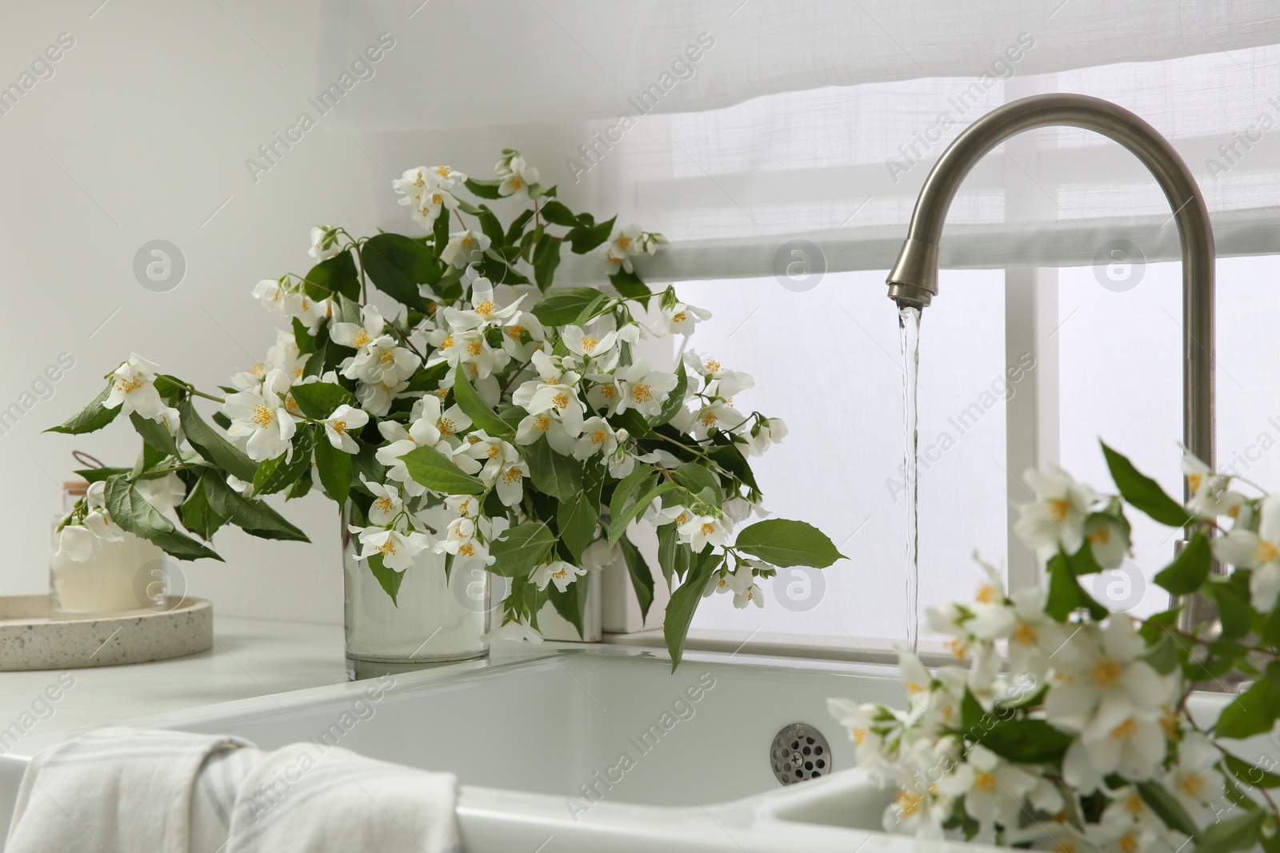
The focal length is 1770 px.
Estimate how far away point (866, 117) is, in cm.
123.5
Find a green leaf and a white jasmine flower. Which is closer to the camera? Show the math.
Green leaf: at (686, 605), depth ≈ 108.4 cm
White jasmine flower: at (1104, 678), depth ≈ 69.8 cm
Depths: 69.8 < 108.4
Answer: white jasmine flower
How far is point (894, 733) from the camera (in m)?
0.734
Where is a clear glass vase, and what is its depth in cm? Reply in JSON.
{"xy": [414, 613], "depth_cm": 119.1}
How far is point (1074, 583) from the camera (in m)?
0.706
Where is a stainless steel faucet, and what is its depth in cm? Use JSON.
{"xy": [1179, 198], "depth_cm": 99.7}
